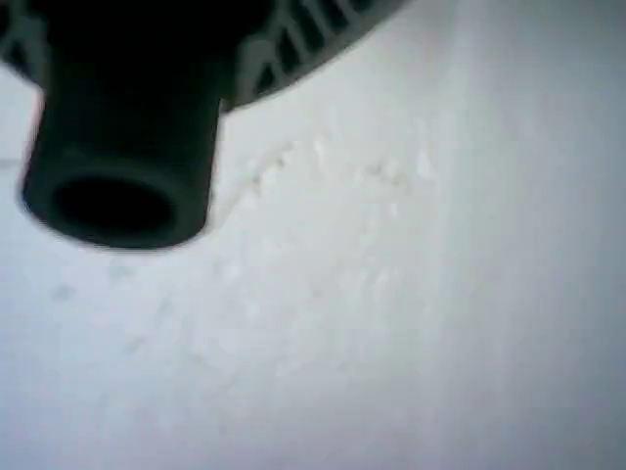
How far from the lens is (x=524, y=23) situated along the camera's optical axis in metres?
0.221

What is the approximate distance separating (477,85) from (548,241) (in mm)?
94

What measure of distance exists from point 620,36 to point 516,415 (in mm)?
216

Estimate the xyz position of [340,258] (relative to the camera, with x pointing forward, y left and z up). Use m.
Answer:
(0.242, -0.018, -0.017)

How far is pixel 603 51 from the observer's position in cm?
22.6

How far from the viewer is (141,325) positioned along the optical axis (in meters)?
0.244

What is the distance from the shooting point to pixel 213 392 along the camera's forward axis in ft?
0.833

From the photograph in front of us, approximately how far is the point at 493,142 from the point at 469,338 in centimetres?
11.0

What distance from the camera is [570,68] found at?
0.744 ft

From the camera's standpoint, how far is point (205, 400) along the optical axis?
25.5 centimetres

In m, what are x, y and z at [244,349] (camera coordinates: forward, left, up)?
(0.250, 0.036, -0.068)

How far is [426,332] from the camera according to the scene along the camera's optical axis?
0.829 feet

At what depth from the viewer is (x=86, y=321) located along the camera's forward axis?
9.53 inches

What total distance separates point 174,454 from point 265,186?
166mm
